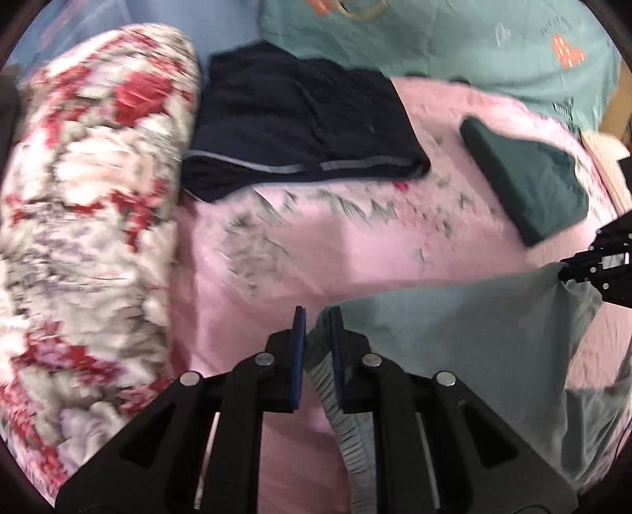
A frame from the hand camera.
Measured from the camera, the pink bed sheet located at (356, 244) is 20.0 cm away.
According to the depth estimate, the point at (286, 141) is 20.8 cm from the camera.
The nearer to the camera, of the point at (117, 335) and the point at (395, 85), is the point at (117, 335).
